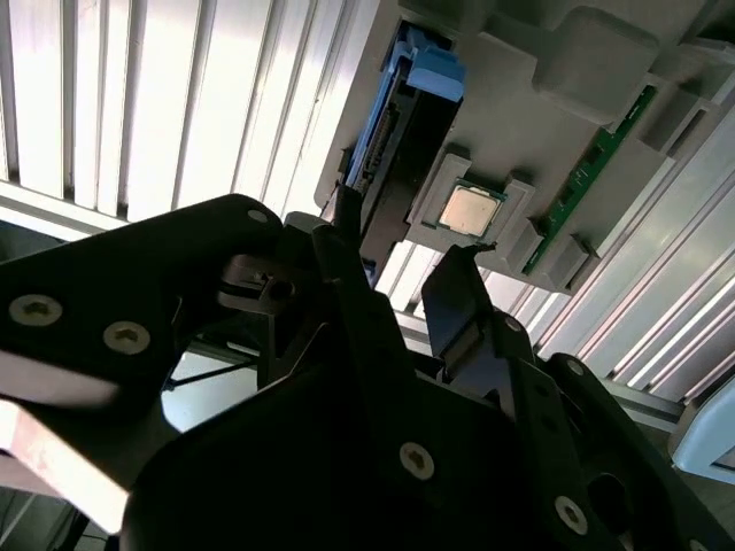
The spot at (719,218) vs the spot at (617,468), which is nearer the lens? Answer: spot at (617,468)
What's the z-distance of the spot at (103,105) from the camera? Use centimeters. No need to be exact. Number only. Answer: 30
How far is the spot at (719,218) located from the spot at (154,193)? Use centimeters. No need to be exact. Number only. Answer: 41
How far is the spot at (493,172) from me, looking through this camera? Use centimeters. No need to be exact. Number only. Answer: 30
Estimate depth: the spot at (154,193). Use centimeters. No need to be exact. Number only. Answer: 34
How far would I have to move to get from the spot at (493,172) to the spot at (689,317) in a straight line? Use centimeters. No need to be exact. Number only. Answer: 22
In this picture, how far from the camera is the spot at (395,387)? Use centimeters. No need to be exact. Number only. Answer: 7
